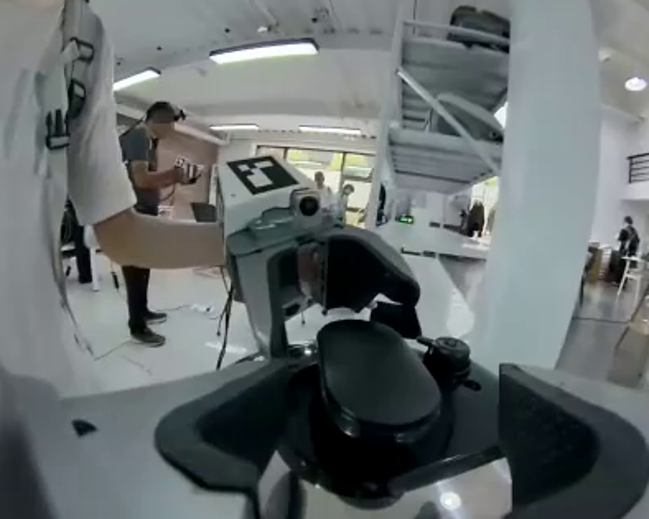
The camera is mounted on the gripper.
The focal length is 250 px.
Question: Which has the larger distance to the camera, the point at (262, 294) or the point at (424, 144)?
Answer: the point at (424, 144)

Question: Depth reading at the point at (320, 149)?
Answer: around 496 cm

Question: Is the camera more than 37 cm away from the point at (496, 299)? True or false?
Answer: true

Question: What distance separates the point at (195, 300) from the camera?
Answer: around 266 cm

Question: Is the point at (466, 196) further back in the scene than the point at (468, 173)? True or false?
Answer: true

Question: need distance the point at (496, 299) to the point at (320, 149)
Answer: around 500 cm

